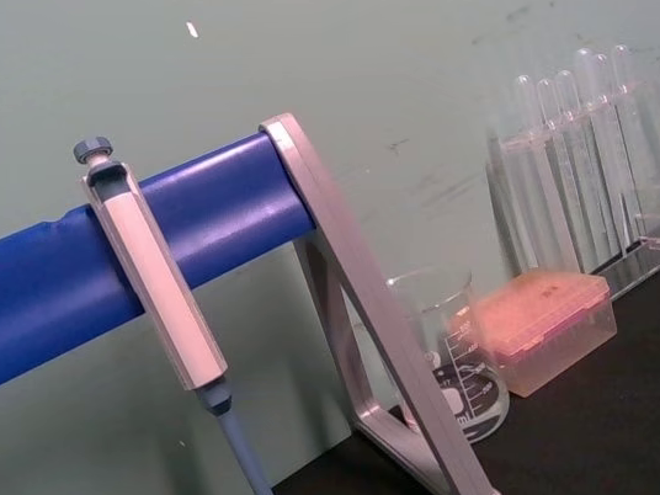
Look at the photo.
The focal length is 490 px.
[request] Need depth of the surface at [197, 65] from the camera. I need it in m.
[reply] 0.45 metres
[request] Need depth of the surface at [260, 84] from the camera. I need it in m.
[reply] 0.47 metres
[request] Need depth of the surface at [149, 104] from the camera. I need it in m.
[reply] 0.43 metres
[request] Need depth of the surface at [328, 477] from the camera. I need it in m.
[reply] 0.46 metres
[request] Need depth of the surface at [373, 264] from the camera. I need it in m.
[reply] 0.32 metres
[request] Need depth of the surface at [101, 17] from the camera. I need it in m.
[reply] 0.41 metres
